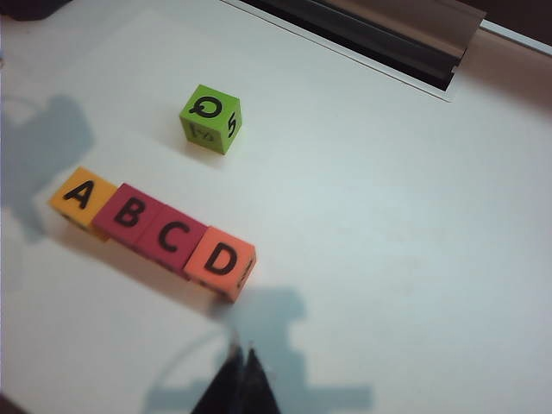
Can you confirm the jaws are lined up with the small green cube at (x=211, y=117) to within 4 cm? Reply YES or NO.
NO
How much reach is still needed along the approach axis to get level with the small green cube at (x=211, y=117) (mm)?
about 362 mm
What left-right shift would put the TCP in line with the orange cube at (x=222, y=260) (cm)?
5.2 cm left
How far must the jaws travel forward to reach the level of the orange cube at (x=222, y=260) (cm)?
about 22.7 cm
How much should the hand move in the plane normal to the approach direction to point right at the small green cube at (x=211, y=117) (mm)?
76 mm left, 64 mm down
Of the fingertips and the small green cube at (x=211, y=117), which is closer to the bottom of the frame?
the fingertips
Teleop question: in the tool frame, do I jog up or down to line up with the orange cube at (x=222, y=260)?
down
